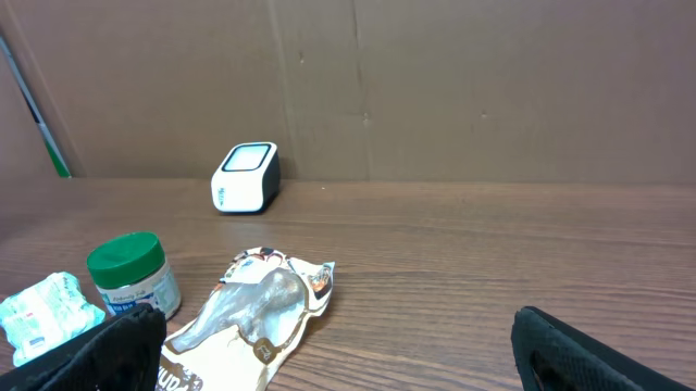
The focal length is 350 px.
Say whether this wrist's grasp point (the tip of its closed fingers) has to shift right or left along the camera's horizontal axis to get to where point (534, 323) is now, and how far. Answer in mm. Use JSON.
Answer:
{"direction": "right", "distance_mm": 46}

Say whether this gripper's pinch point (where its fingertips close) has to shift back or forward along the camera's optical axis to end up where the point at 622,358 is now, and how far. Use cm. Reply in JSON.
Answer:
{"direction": "back", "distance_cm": 2.9}

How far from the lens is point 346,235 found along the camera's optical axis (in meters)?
0.491

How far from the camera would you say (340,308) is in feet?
1.188

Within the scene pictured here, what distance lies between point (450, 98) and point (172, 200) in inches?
21.13

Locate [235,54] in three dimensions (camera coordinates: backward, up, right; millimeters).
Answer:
(-634, 251, -197)

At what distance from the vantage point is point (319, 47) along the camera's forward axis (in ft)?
1.906

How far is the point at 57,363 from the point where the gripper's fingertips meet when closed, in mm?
61

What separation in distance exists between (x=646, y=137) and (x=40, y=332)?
0.784 meters

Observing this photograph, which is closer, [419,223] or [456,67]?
[419,223]

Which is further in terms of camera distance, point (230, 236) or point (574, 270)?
point (230, 236)

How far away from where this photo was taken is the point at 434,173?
61.3cm

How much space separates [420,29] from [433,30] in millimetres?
19

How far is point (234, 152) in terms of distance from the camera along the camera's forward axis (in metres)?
0.622

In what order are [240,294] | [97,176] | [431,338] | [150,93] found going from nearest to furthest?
[431,338]
[240,294]
[150,93]
[97,176]

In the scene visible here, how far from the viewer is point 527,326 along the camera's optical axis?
0.088 metres

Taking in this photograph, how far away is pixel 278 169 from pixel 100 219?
335 millimetres

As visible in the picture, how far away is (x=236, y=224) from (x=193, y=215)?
10.2 cm

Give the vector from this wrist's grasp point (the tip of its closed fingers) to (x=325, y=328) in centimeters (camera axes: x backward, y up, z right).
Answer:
(-24.7, -9.6, -1.8)

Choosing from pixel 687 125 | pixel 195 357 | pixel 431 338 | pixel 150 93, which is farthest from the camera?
pixel 150 93

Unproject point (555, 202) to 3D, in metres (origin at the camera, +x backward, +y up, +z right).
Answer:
(-0.508, -0.012, 0.304)

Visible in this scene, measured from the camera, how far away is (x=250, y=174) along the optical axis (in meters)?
0.566

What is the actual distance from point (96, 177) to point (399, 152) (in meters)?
0.794

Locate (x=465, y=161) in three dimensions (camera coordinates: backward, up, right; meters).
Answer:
(-0.589, 0.055, 0.202)

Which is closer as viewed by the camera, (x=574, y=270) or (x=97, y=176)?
(x=574, y=270)

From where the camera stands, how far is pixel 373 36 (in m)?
0.549

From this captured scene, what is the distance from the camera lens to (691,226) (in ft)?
1.381
